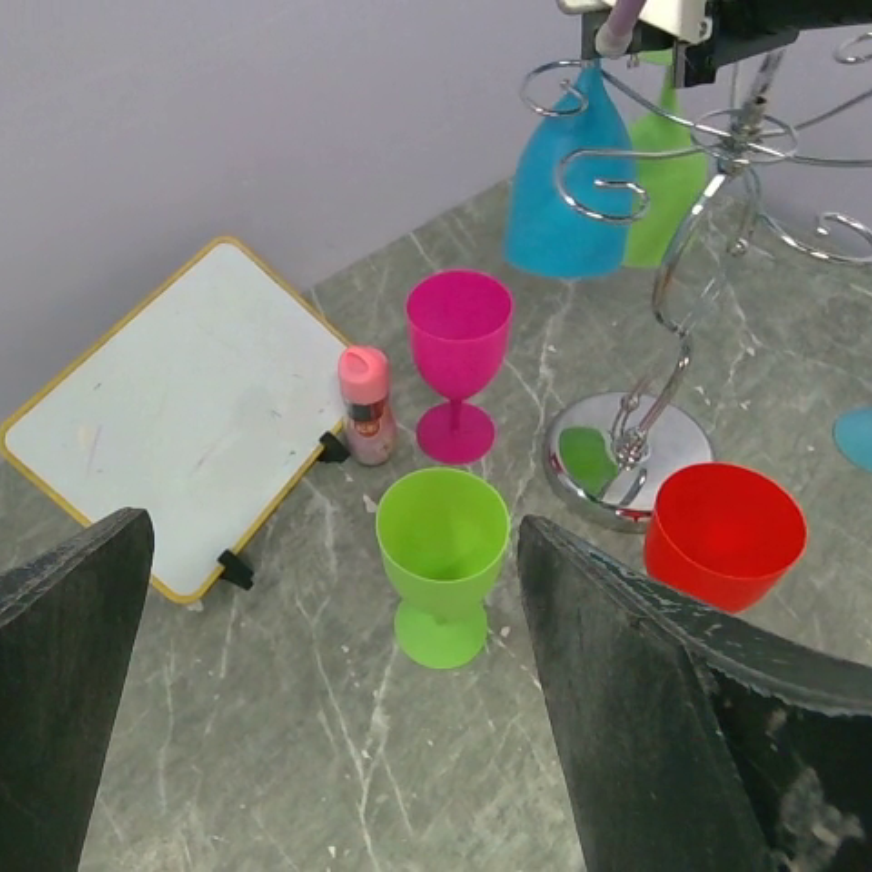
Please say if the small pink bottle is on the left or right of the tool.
right
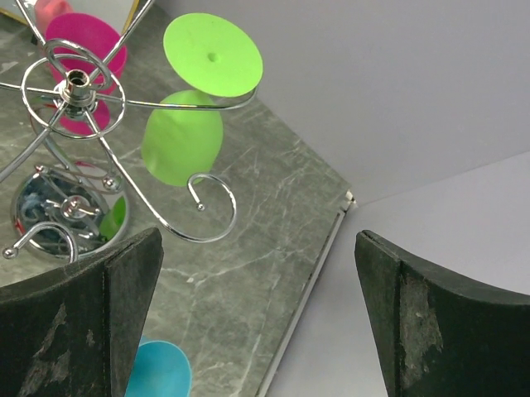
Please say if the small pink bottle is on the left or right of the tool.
left
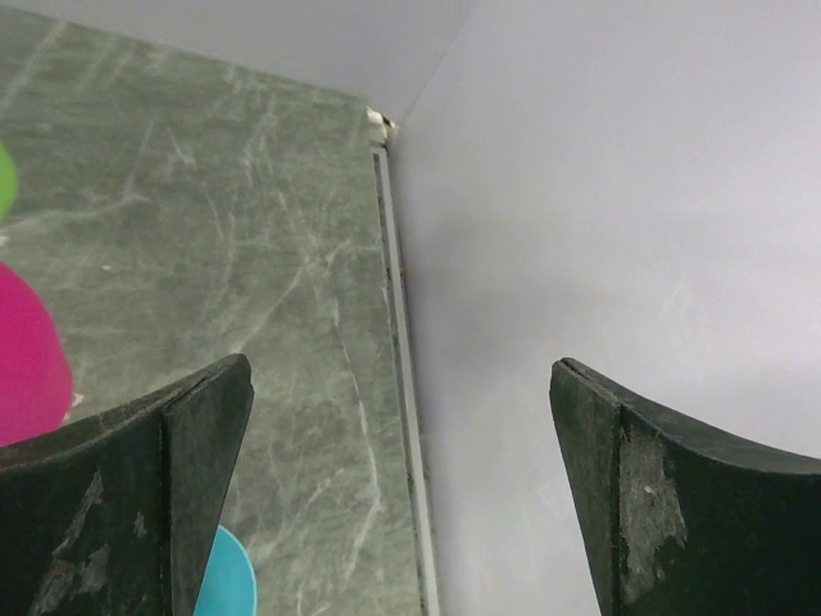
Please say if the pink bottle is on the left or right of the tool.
left
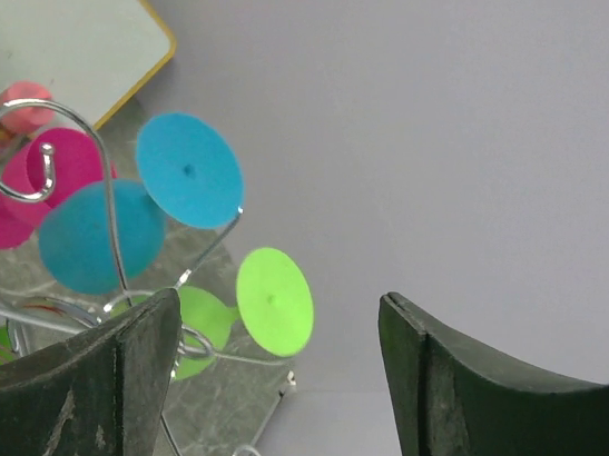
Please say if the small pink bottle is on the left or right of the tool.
left
